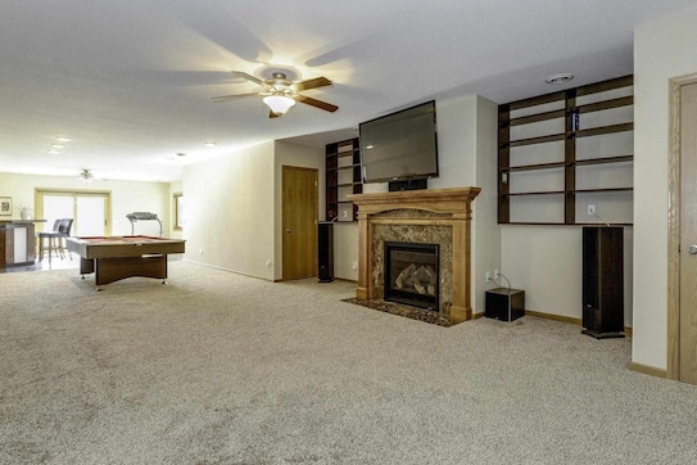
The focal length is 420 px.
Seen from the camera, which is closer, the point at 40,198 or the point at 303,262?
the point at 303,262

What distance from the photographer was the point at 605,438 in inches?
74.7

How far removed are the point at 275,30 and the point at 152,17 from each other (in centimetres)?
76

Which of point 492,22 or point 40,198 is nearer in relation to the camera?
point 492,22

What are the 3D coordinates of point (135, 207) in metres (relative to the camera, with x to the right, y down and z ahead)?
(-6.35, -0.73, 12.60)

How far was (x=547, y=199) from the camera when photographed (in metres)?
4.31

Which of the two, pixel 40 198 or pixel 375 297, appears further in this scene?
pixel 40 198

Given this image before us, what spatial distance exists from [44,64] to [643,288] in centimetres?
489

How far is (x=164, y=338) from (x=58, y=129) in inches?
164

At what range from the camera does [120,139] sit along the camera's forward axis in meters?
6.70

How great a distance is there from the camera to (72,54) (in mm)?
3301

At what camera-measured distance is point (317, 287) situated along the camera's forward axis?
6255 mm

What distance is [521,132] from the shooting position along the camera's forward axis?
451 centimetres

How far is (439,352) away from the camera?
319 centimetres

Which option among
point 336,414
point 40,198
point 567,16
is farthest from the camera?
point 40,198

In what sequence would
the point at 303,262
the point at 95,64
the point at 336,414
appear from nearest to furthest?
the point at 336,414 → the point at 95,64 → the point at 303,262

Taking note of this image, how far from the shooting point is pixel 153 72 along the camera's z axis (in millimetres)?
3674

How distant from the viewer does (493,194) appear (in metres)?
4.56

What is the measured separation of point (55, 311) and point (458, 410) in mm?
4492

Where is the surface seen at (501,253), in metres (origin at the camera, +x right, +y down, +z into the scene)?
(1.73, 0.24, 4.66)

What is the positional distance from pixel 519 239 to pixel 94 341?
421 cm

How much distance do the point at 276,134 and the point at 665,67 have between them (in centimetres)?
478

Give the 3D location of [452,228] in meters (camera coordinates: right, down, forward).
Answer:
(1.12, -0.04, 4.42)
